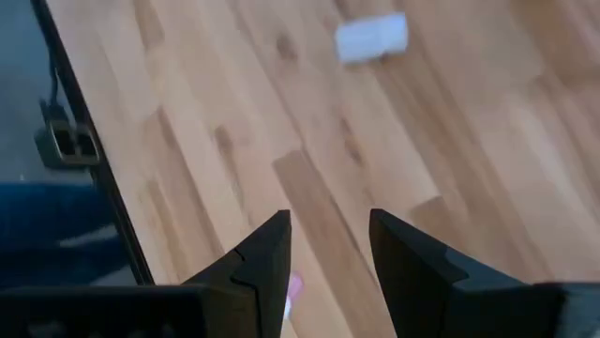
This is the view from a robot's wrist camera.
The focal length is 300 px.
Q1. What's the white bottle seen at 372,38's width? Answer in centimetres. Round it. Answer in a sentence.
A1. In reality, the white bottle seen at 372,38 is 4 centimetres wide.

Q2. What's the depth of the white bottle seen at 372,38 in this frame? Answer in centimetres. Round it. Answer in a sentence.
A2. The white bottle seen at 372,38 appears at a camera distance of 27 centimetres.

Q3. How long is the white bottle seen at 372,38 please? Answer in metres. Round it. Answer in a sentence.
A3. The object referred to as the white bottle seen at 372,38 is roughly 0.06 metres long.

